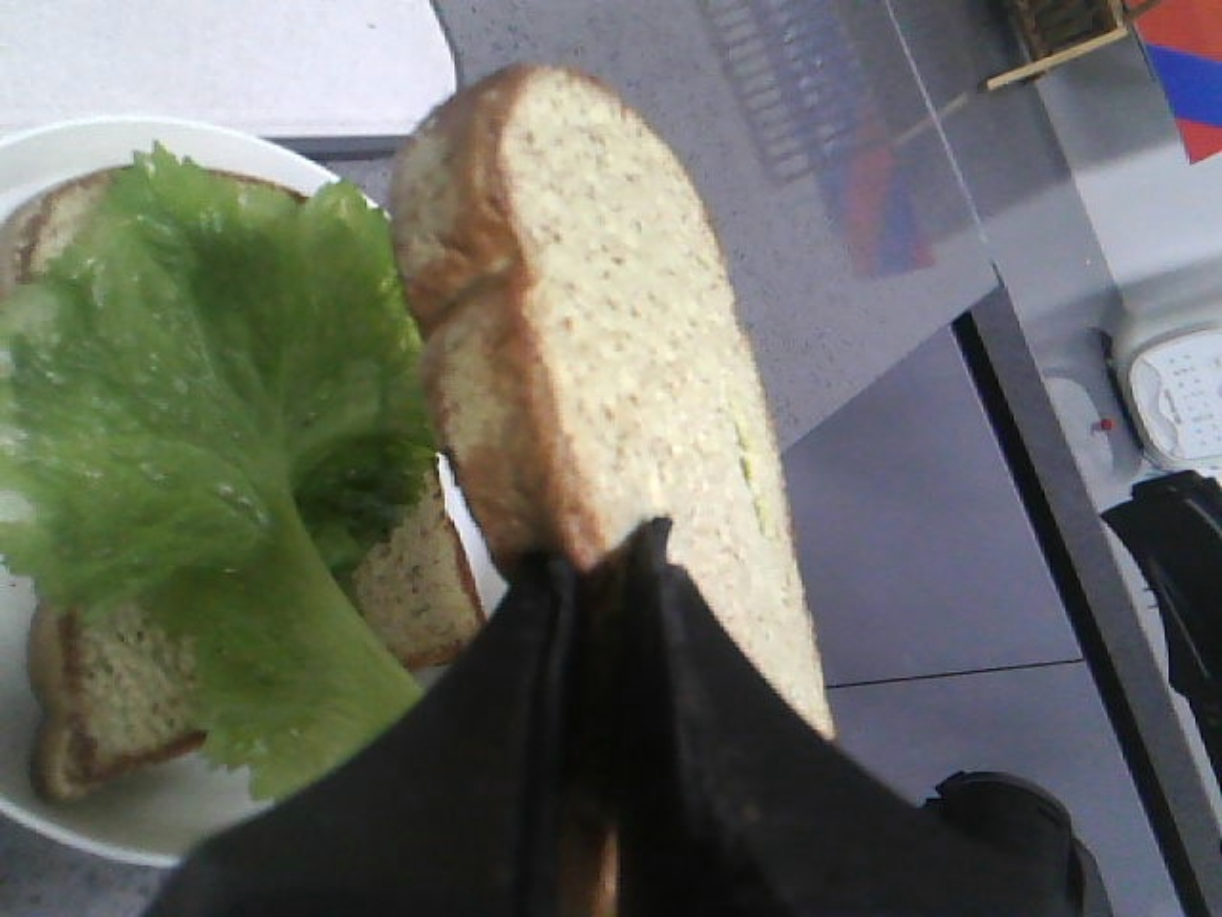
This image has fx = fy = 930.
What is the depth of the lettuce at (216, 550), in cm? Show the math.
Physical size ≈ 14.3 cm
Endpoints: (216, 174), (216, 761)
Size in the image = 761 - 174 = 587 px
Distance from the camera = focal length * physical size / size in the image = 930 * 14.3 / 587 = 22.7 cm
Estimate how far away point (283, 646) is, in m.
0.216
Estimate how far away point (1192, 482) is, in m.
0.325
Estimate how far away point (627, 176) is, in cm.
14.3
